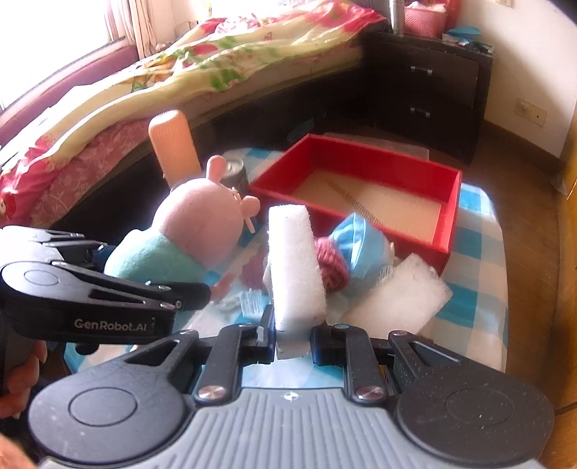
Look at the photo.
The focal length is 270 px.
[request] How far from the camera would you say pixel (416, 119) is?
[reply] 93.7cm
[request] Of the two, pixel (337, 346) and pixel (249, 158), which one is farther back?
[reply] Pixel (249, 158)
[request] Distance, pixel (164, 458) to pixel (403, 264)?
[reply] 24.0cm
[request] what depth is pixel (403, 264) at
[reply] 23.5cm
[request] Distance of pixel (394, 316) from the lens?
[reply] 21.5cm
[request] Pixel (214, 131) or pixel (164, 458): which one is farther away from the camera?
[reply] Pixel (214, 131)
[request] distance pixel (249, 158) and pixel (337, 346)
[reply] 51.9cm
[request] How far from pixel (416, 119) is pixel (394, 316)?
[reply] 103.7cm
